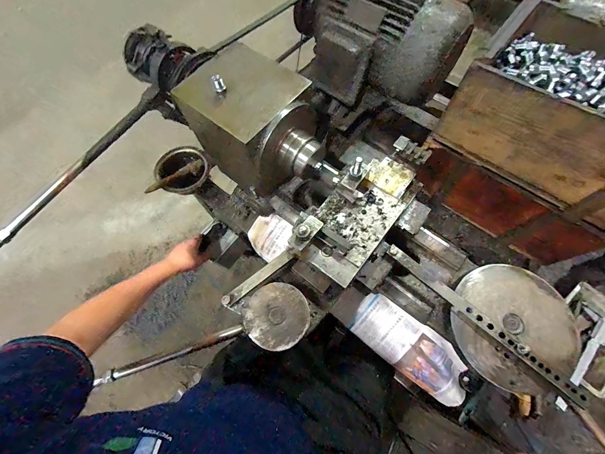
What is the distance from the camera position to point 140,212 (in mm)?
1600

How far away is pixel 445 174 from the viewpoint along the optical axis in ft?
2.007

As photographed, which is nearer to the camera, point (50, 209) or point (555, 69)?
point (555, 69)

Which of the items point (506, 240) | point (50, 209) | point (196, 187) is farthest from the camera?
point (50, 209)

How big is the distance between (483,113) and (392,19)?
258mm

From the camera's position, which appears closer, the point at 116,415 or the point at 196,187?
the point at 116,415

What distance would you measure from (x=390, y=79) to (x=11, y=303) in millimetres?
1964

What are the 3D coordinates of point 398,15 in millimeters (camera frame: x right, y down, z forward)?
(184, -405, 520)

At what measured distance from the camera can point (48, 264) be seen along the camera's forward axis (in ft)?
4.837

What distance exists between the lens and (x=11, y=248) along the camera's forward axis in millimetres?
1374

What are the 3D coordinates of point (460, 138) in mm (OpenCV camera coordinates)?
(286, -159, 489)

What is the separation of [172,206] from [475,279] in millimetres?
1580

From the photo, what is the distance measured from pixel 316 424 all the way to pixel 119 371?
1.156ft

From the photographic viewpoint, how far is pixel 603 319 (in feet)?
1.732

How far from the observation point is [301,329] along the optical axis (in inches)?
16.10

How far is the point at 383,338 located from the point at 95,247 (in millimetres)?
1687

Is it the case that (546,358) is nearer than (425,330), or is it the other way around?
(546,358)

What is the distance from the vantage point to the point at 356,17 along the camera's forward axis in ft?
1.771

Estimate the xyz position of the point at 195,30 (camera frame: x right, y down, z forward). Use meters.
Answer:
(-0.310, -0.571, 0.787)

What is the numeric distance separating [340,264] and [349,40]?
17.64 inches

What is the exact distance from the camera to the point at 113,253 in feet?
5.130

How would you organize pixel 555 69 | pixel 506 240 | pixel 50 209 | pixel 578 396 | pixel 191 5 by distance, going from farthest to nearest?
pixel 50 209 > pixel 191 5 > pixel 506 240 > pixel 555 69 > pixel 578 396

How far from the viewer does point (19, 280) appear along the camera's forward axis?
1.399 metres
